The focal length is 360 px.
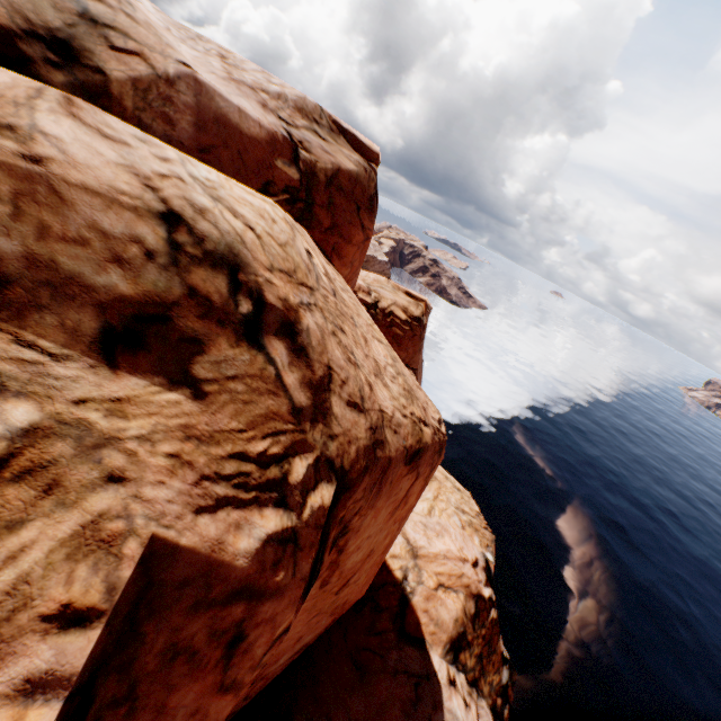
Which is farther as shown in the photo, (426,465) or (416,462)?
(426,465)

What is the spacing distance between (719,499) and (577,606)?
69.3m

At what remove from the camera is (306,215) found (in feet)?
35.8

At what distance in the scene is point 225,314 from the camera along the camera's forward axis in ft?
15.1

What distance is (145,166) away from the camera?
446 cm

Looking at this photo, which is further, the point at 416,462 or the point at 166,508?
the point at 416,462

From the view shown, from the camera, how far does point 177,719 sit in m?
3.24

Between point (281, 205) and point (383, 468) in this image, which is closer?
point (383, 468)

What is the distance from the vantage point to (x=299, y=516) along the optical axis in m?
4.64

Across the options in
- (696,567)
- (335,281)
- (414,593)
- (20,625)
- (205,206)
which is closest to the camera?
(20,625)

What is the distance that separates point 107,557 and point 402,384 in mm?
8050

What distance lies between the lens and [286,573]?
13.4 feet

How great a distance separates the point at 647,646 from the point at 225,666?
51.7m

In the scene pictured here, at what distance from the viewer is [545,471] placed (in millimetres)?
56938

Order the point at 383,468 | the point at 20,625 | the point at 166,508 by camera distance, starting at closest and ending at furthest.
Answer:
the point at 20,625, the point at 166,508, the point at 383,468

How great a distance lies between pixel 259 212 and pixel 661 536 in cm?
7466

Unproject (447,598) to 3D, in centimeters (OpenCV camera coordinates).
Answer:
(338, 922, 1395)

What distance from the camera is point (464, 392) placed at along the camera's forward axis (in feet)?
226

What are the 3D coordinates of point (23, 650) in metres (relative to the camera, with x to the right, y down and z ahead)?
(-2.04, 1.76, 2.18)

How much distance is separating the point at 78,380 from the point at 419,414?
26.9 feet

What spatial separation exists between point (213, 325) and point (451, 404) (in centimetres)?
6099

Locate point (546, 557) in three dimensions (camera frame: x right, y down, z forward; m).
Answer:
(21.25, 22.41, 41.09)

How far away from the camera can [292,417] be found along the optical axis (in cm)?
518
